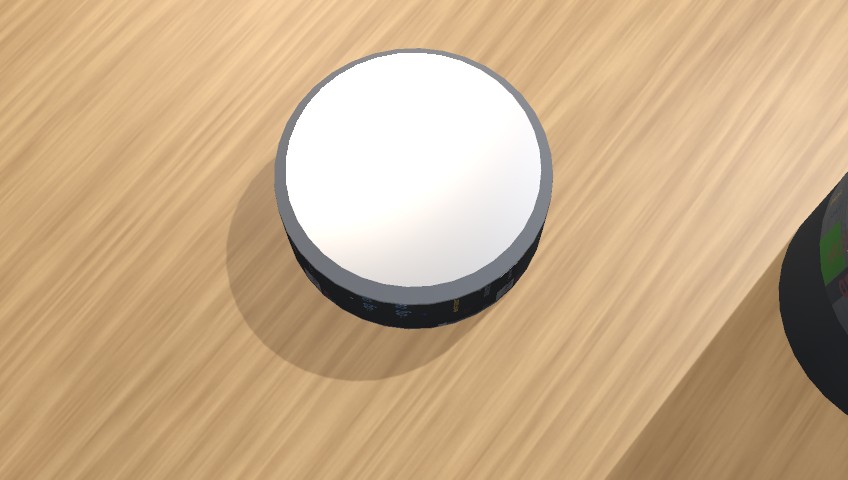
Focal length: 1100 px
Guess how far the can near (413, 187) is from the lens. I'd say 12.9 inches.
Does point (413, 104) sit beyond the 24 inches mark from the camera? True or false? false
Estimate how far from the lens point (463, 214) is. Maybe 12.8 inches.
